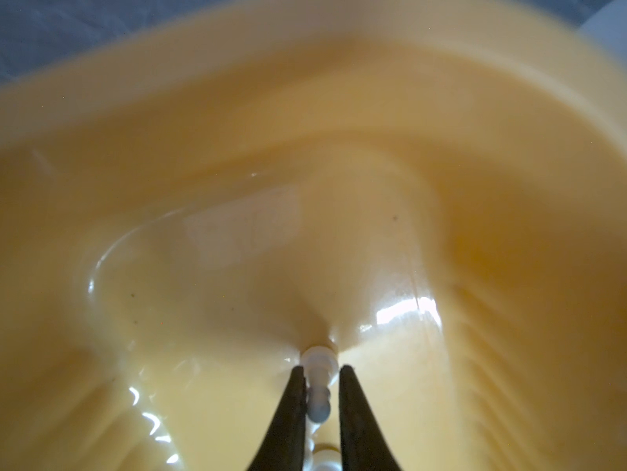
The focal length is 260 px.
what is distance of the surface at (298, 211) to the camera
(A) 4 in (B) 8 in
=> A
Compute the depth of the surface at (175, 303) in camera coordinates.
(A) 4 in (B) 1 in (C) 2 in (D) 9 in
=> A
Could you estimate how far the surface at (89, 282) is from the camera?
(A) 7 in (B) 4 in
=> B
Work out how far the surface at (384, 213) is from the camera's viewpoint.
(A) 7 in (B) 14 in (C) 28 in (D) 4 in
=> D
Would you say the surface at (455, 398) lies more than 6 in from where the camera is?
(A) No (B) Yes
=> A
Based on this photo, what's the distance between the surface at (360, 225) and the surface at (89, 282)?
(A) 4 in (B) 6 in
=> A
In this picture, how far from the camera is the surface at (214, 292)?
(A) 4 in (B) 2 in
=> A
